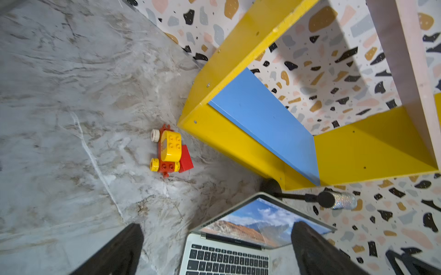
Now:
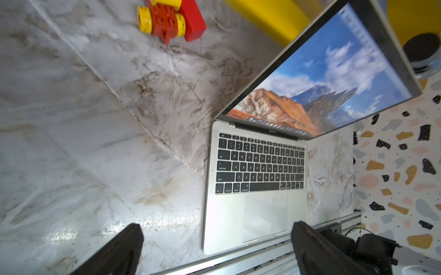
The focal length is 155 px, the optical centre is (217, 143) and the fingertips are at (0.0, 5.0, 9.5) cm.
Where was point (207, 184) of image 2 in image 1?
out of view
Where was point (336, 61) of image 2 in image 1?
[266, 213]
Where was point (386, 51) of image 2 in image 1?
[293, 212]
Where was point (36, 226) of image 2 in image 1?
out of view
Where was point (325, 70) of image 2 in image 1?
[261, 216]
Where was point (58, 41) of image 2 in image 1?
[97, 180]
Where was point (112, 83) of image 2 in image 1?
[121, 205]
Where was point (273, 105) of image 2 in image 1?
[233, 228]
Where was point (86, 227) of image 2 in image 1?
out of view
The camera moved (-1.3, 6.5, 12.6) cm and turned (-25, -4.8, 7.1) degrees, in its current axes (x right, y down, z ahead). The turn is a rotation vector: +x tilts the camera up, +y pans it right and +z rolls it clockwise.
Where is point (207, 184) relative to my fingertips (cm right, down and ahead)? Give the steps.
In image 1: out of view, so can't triangulate
Depth: about 26.9 cm
Right of the camera: about -1.7 cm
Down from the camera: about 6.7 cm
Offset = (right, down, depth) - fingertips = (-1.7, 6.7, 26.9) - (0.0, 5.0, 9.5) = (-1.7, 1.7, 17.4) cm
If I closed now, would that point be between the fingertips? no
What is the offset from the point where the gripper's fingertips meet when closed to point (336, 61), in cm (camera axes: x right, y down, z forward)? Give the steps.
In image 1: (266, 213)
Lens distortion: small, but non-square pixels can throw off triangulation
Depth: about 17.5 cm
Right of the camera: about 13.5 cm
Down from the camera: about -8.7 cm
Offset = (right, down, depth) - fingertips = (13.5, -8.7, 17.5) - (0.0, 5.0, 9.5) = (13.5, -13.7, 8.0) cm
If I closed now, would that point be between the fingertips? no
